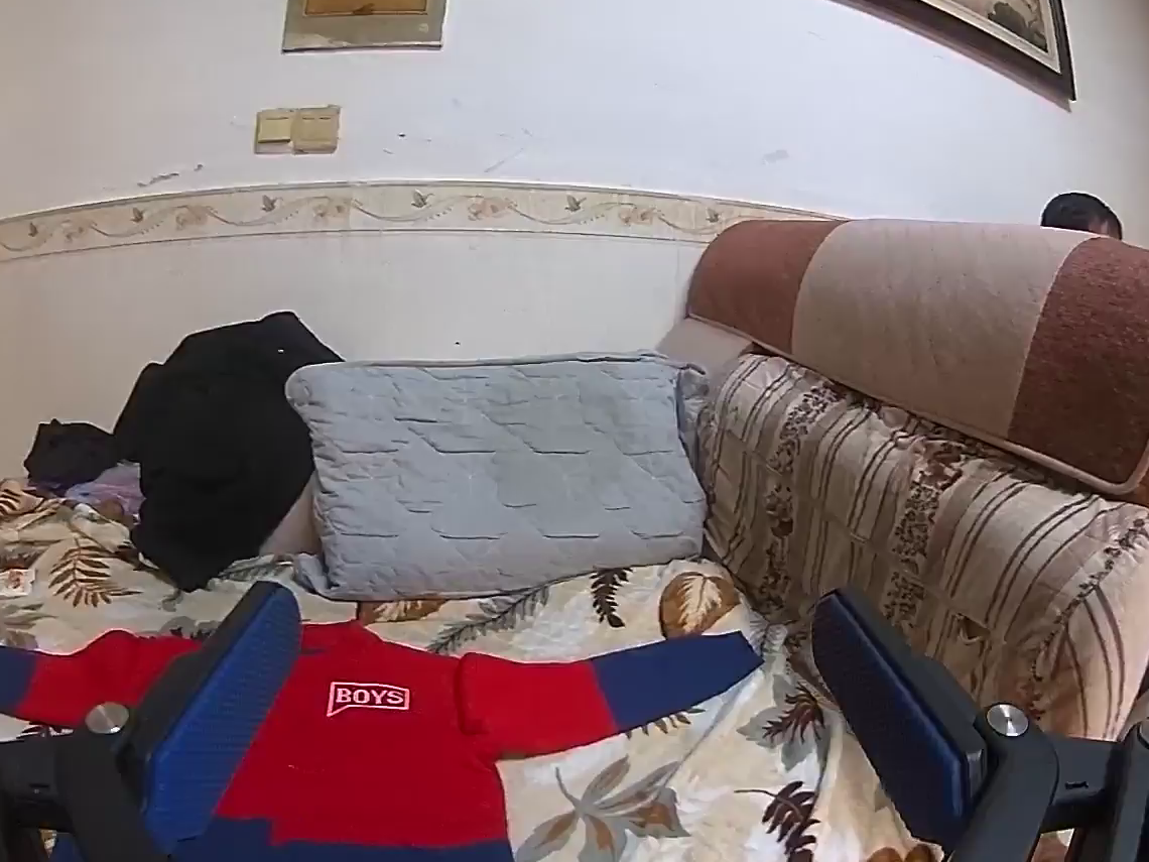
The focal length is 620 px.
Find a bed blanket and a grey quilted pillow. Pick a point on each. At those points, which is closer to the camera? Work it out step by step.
Bed blanket: pixel (722, 850), depth: about 41.0 cm
Grey quilted pillow: pixel (481, 477), depth: about 85.5 cm
Depths: 41.0 < 85.5
Answer: bed blanket
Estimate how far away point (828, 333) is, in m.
0.77
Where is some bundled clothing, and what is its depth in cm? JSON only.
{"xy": [347, 855], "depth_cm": 38.4}
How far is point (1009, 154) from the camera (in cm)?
134.2
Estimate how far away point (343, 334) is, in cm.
115.9
